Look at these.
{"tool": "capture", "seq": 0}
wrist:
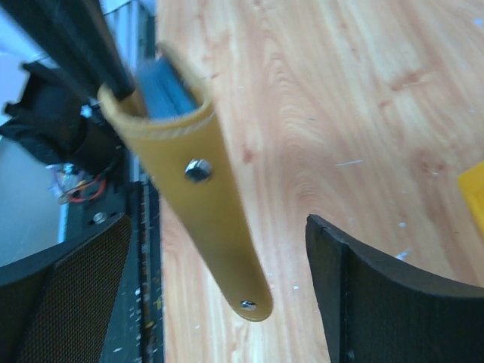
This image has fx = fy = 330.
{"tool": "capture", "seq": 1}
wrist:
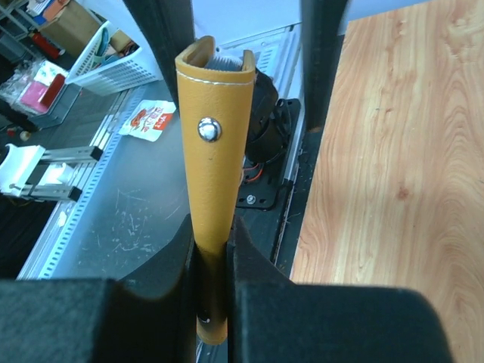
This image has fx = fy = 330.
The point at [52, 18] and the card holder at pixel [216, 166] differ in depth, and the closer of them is the card holder at pixel [216, 166].
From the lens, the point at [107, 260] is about 22.6 inches away.
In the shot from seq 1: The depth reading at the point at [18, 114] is 135.7 inches.
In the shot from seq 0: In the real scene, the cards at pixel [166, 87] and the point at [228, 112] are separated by 11.5 inches, point to point.
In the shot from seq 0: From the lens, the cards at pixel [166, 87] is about 3.9 inches away.
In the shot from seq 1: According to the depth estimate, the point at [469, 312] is 11.9 inches from the camera.
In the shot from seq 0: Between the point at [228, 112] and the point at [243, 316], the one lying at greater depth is the point at [228, 112].
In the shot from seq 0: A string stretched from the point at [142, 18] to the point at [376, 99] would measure 16.9 inches.
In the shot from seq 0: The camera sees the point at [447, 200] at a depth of 10.3 inches.
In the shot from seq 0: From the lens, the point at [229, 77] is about 15.9 inches away.
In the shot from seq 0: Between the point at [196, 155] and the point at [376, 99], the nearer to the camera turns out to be the point at [196, 155].
